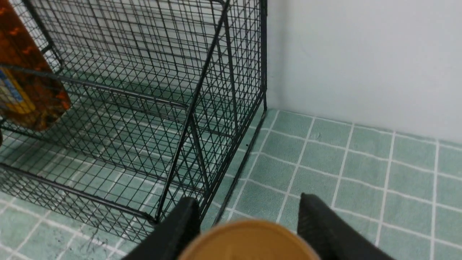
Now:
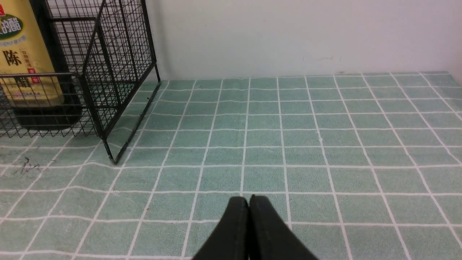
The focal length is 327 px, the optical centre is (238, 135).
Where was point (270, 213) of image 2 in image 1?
on the gripper
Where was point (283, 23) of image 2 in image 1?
out of view
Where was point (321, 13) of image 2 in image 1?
out of view
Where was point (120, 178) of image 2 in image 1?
out of view
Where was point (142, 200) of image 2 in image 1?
out of view
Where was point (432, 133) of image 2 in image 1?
out of view
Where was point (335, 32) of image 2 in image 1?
out of view
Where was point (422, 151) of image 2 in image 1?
out of view
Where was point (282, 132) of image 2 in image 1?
out of view
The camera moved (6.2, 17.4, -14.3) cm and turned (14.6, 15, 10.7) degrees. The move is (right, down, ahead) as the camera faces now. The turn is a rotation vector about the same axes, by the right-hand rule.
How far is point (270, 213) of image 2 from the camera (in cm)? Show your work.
In image 1: it moves with the camera, so can't triangulate
Depth ≈ 9.9 cm
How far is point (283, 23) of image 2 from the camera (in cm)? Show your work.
In image 1: out of view, so can't triangulate
Depth ≈ 50.8 cm
